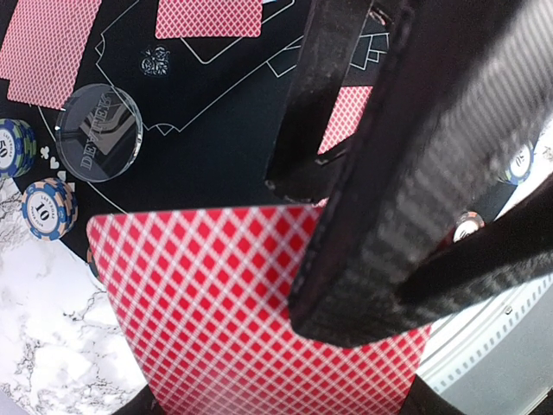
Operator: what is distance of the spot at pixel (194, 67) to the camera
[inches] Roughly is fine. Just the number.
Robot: 6
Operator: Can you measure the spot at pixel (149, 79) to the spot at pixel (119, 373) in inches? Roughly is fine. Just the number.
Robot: 10
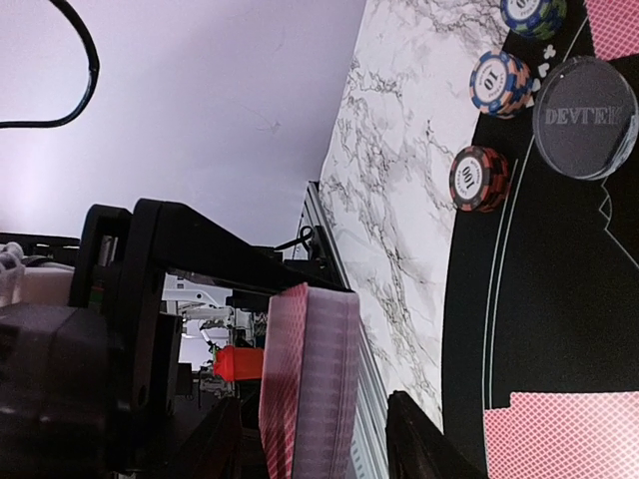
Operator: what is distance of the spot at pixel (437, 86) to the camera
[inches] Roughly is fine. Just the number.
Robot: 10
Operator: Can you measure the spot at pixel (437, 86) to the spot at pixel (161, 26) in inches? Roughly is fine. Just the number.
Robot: 16
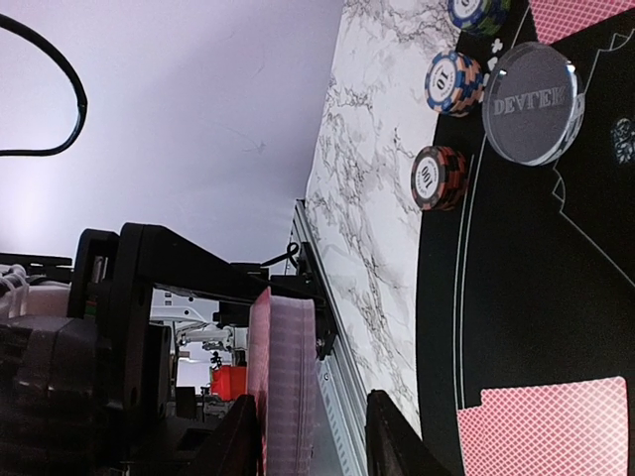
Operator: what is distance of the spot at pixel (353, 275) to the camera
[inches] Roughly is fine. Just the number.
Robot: 14
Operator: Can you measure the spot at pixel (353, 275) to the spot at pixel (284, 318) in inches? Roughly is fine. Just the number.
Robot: 11
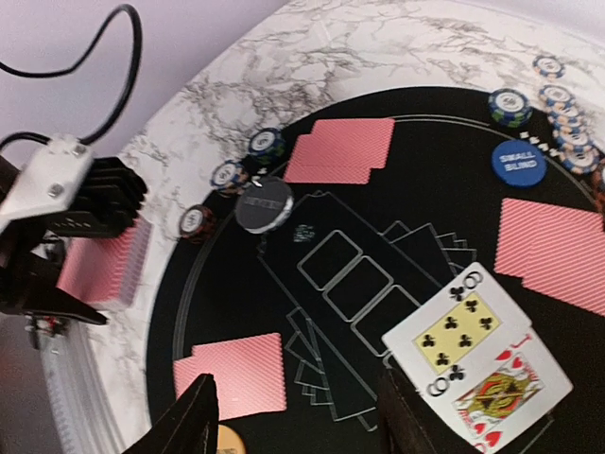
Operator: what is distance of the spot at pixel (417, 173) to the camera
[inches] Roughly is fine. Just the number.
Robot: 10
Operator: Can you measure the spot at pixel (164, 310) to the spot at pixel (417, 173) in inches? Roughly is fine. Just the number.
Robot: 11
